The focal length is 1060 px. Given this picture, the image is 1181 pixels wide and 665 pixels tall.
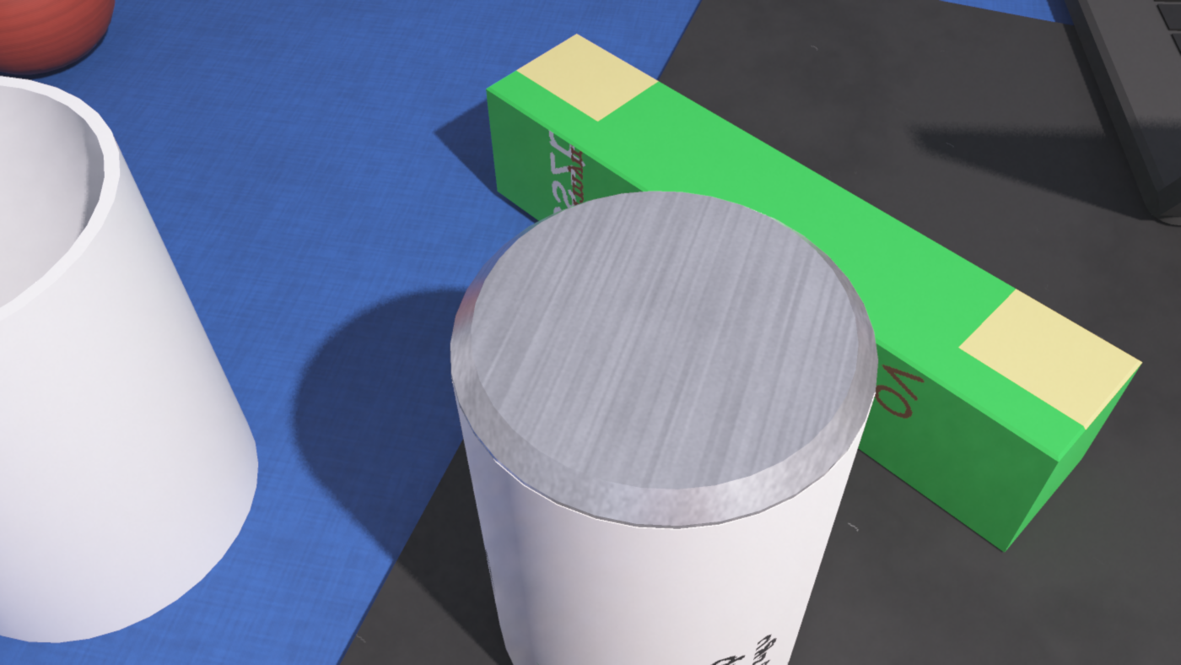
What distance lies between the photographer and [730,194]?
29.6 cm

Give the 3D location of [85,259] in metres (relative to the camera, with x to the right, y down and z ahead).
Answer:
(-0.096, -0.014, 0.202)

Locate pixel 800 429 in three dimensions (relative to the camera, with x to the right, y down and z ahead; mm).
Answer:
(33, 15, 167)

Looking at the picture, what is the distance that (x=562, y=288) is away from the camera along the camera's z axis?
0.614 ft

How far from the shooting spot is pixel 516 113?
325mm

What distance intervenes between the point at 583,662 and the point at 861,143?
0.768ft

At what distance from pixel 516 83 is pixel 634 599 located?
0.639 feet

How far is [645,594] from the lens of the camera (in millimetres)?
180

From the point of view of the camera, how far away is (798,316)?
0.182m

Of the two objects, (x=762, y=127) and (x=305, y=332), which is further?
(x=762, y=127)

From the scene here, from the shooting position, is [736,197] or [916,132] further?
[916,132]

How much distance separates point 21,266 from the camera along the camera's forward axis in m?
0.277

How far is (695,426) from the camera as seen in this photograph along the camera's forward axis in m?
0.168

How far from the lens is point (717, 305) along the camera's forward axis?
184 mm

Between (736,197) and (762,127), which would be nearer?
(736,197)

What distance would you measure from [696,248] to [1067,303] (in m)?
0.186

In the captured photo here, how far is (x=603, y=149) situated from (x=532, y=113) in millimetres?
27
